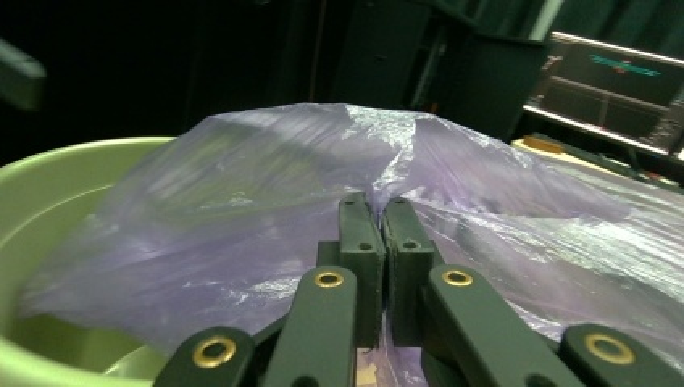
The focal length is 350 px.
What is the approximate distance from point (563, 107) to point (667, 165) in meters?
0.45

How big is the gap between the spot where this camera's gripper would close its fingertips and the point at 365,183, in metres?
0.05

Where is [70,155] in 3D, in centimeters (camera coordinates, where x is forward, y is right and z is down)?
(21.4, -16.7, -2.3)

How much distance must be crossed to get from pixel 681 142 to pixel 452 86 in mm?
980

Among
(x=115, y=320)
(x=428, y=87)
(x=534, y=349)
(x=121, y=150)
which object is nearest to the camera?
(x=534, y=349)

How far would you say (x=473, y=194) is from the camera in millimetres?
176

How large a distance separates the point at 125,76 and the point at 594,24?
1.93 meters

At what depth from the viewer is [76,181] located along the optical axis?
22.0cm

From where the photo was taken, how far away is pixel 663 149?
1.41m

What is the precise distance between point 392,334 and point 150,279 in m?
0.13

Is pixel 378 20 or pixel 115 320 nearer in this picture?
pixel 115 320

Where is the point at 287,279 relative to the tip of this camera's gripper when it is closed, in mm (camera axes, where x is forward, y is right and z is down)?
(29, -30, 28)

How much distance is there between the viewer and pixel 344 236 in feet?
0.28

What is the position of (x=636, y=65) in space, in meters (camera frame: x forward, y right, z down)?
(1.395, 1.182, -0.514)

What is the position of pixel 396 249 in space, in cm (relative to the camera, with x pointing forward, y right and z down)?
(8.1, 1.3, 1.3)

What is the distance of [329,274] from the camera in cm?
7.2

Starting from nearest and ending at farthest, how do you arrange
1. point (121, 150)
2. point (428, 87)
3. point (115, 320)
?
point (115, 320)
point (121, 150)
point (428, 87)

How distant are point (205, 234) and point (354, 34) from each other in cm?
152.2

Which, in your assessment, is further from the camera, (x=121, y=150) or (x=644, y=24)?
(x=644, y=24)

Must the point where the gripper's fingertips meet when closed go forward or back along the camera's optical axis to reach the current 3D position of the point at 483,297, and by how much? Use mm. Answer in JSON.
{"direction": "back", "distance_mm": 49}

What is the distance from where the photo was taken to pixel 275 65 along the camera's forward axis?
1449mm

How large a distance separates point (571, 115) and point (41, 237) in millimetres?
1827

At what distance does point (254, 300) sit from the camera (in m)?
0.13

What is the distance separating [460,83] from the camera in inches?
72.11

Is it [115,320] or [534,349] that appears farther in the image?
[115,320]

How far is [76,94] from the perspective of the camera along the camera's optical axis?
103.6cm

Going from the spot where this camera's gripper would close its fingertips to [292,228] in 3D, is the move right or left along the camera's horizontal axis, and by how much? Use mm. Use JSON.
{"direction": "left", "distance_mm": 31}
